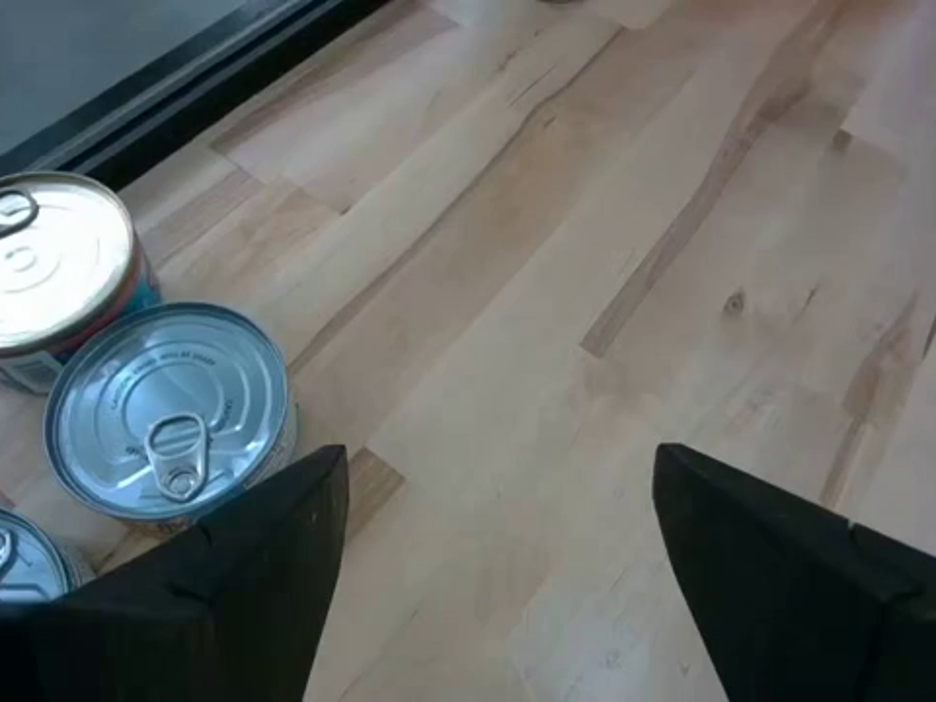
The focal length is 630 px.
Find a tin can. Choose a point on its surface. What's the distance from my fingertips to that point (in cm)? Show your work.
Where the fingertips would meet: pixel (506, 467), depth ≈ 11.0 cm
Tin can: pixel (172, 429), depth ≈ 22.4 cm
Ahead = object depth − fingertip depth = 22.4 − 11.0 = 11.4 cm
Right of the fingertips ≈ -10.8 cm
Down from the fingertips ≈ 0.7 cm
Straight-line distance = √(ahead² + right² + down²) = √(11.4² + (-10.8)² + 0.7²) = 15.7 cm
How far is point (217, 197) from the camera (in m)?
0.316
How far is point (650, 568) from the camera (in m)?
0.239
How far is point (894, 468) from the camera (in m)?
0.264
